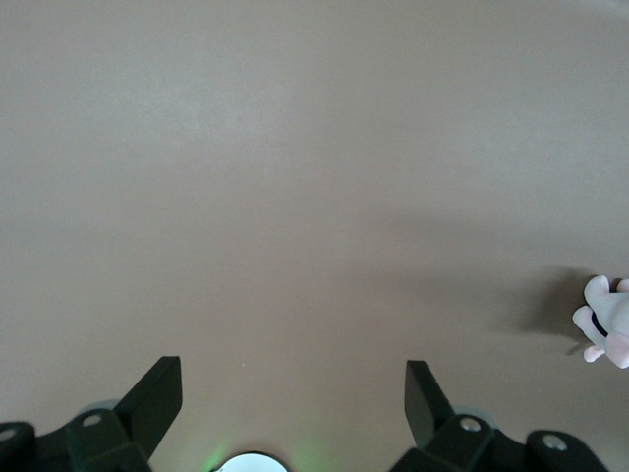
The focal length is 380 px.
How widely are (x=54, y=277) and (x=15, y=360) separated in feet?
0.572

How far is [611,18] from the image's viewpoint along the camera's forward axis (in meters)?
0.546

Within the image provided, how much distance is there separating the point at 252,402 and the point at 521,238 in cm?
53.1

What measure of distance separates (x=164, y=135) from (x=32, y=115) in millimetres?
203

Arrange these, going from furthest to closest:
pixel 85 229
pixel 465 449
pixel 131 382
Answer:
pixel 131 382 → pixel 85 229 → pixel 465 449

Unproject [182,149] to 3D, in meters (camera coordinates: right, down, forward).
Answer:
(-0.207, -0.138, 0.583)

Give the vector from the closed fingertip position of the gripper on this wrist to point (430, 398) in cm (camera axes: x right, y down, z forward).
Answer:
(4.6, -1.2, -4.4)

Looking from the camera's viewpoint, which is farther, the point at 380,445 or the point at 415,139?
the point at 380,445

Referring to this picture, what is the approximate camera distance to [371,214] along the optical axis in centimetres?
60.1

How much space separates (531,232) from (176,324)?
60.1cm

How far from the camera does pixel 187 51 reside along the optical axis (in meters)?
0.557

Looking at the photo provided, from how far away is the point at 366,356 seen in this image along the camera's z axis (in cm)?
64.7

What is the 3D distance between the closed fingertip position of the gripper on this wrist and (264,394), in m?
0.547

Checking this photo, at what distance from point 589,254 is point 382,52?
46.0 centimetres

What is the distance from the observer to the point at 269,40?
553 mm

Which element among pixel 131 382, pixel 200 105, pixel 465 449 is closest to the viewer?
pixel 465 449

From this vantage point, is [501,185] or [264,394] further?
[264,394]

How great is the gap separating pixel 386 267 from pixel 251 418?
36.0 cm

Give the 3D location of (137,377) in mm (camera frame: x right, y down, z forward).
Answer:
(-314, 238, 659)

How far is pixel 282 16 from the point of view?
547 mm

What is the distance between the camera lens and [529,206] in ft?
1.962

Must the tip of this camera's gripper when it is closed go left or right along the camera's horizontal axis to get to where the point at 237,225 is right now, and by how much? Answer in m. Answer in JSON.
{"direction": "left", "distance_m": 0.117}

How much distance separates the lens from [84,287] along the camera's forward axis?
2.061 feet

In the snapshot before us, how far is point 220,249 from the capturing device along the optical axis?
61.2 centimetres

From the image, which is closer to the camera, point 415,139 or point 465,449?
point 465,449

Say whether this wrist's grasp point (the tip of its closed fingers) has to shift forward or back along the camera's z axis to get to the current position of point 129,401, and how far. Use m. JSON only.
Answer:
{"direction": "back", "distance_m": 0.047}

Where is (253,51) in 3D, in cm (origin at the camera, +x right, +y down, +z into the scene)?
(-9.5, -27.7, 55.6)
